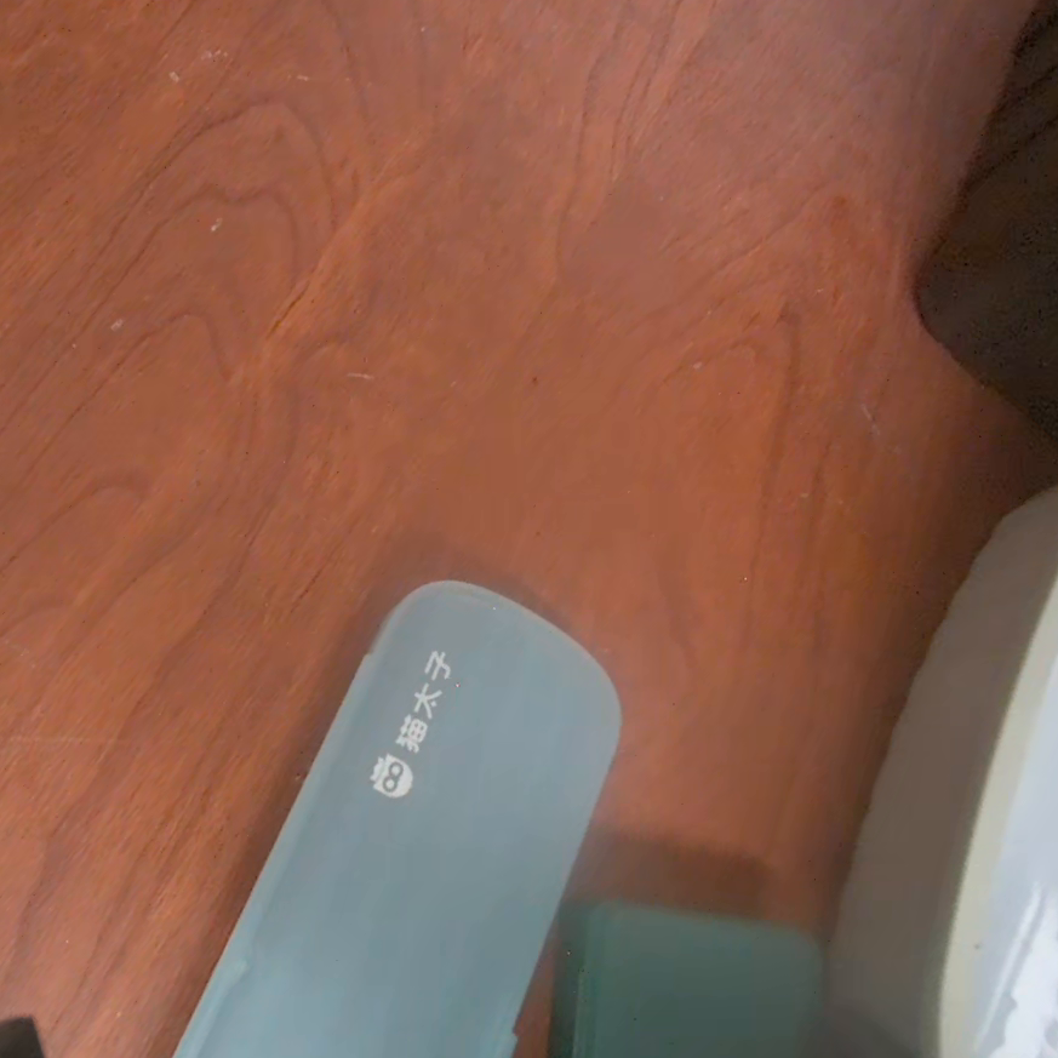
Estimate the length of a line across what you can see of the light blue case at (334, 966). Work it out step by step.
Real size ~ 7.7 cm
Opposite edges: (239, 920), (510, 1050)
Size in pixels = sqrt((510 - 239)**2 + (1050 - 920)**2) = 301 px
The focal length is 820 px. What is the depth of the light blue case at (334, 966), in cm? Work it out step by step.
Distance from the camera = focal length * real size / size in pixels = 820 * 7.7 / 301 = 21.0 cm
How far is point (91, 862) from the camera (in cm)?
20.8
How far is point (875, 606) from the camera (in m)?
0.286
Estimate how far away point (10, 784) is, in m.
0.207
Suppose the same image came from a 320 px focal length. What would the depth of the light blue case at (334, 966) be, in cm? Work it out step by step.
Distance from the camera = focal length * real size / size in pixels = 320 * 7.7 / 301 = 8.2 cm
